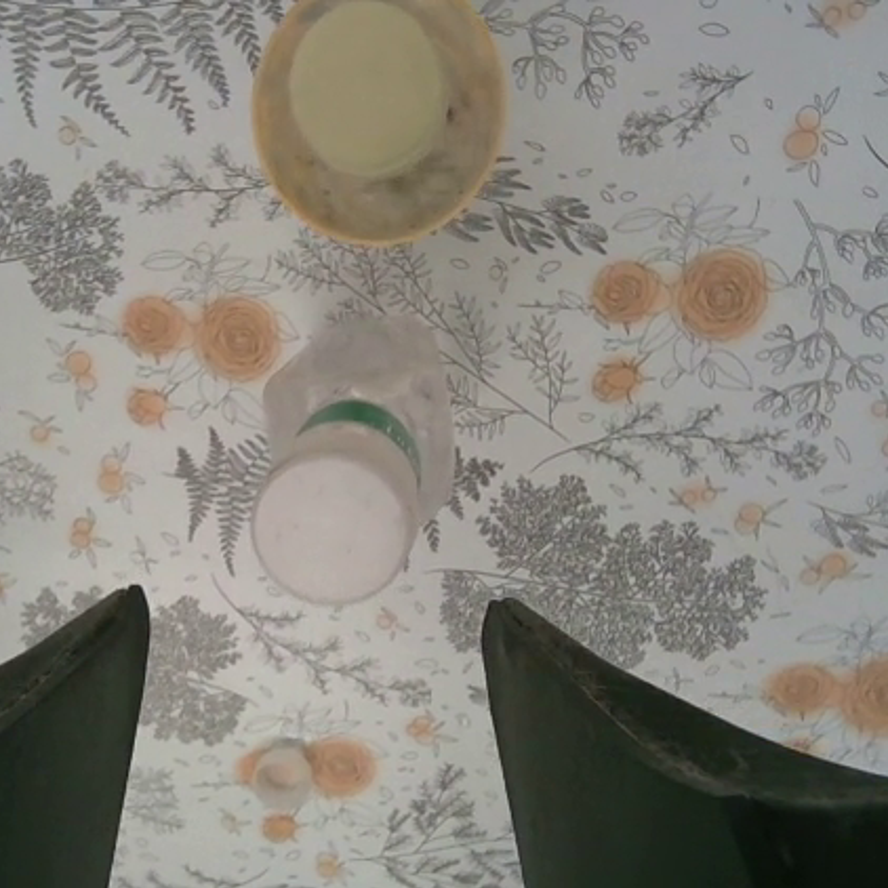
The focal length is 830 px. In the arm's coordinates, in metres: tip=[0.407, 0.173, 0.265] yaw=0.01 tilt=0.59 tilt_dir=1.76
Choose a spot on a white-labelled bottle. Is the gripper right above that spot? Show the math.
White-labelled bottle: at (346, 485)
Going straight down, the gripper lands at: (341, 524)
Offset right in the picture ≈ 0.001 m
Offset up in the picture ≈ 0.009 m
Picture right, in the arm's axes = (cos(yaw), sin(yaw)) = (cos(0.01), sin(0.01)) = (1.000, 0.010)
Picture up, in the arm's axes = (-sin(yaw), cos(yaw)) = (-0.010, 1.000)
Move = offset right · picture right + offset up · picture up = 0.001 · (1.000, 0.010) + 0.009 · (-0.010, 1.000) = (0.001, 0.009) m
Target = tip + move = (0.407, 0.173) + (0.001, 0.009) = (0.408, 0.182) m
Length of the move = √(0.001² + 0.009²) = 0.009 m
Lined up (within 0.02 m)? 0.009 < 0.02, so yes
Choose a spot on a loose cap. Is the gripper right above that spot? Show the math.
Loose cap: at (283, 773)
Going straight down, the gripper lands at: (341, 524)
Offset right in the picture ≈ -0.051 m
Offset up in the picture ≈ -0.214 m
Picture right, in the arm's axes = (cos(yaw), sin(yaw)) = (cos(0.01), sin(0.01)) = (1.000, 0.010)
Picture up, in the arm's axes = (-sin(yaw), cos(yaw)) = (-0.010, 1.000)
Move = offset right · picture right + offset up · picture up = -0.051 · (1.000, 0.010) + (-0.214) · (-0.010, 1.000) = (-0.049, -0.215) m
Target = tip + move = (0.407, 0.173) + (-0.049, -0.215) = (0.358, -0.042) m
Length of the move = √((-0.049)² + (-0.215)²) = 0.221 m
Lined up (within 0.02 m)? 0.221 ≥ 0.02, so no
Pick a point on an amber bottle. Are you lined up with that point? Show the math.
Amber bottle: at (377, 108)
Going straight down, the gripper lands at: (341, 524)
Offset right in the picture ≈ 0.007 m
Offset up in the picture ≈ 0.089 m
Picture right, in the arm's axes = (cos(yaw), sin(yaw)) = (cos(0.01), sin(0.01)) = (1.000, 0.010)
Picture up, in the arm's axes = (-sin(yaw), cos(yaw)) = (-0.010, 1.000)
Move = offset right · picture right + offset up · picture up = 0.007 · (1.000, 0.010) + 0.089 · (-0.010, 1.000) = (0.006, 0.089) m
Target = tip + move = (0.407, 0.173) + (0.006, 0.089) = (0.413, 0.262) m
Length of the move = √(0.006² + 0.089²) = 0.089 m
Lined up (within 0.02 m)? 0.089 ≥ 0.02, so no
